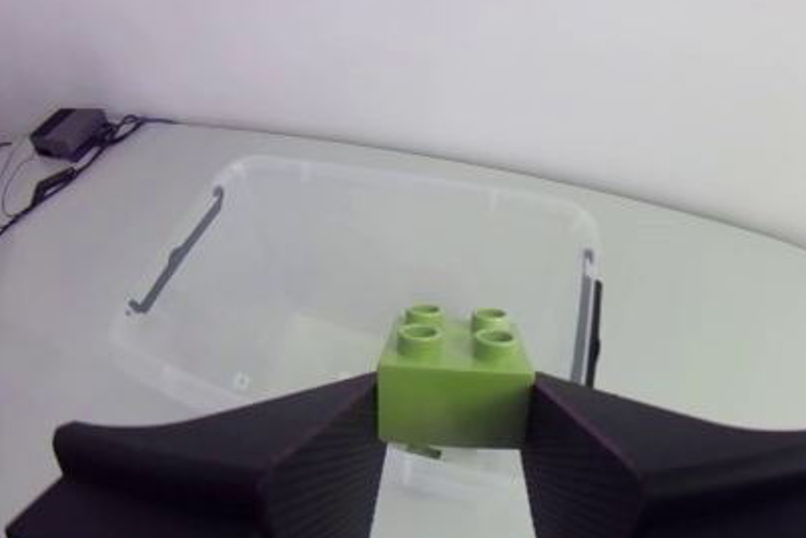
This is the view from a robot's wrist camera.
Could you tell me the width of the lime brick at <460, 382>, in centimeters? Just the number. 3.2
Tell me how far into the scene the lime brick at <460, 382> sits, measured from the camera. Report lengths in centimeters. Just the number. 9.0
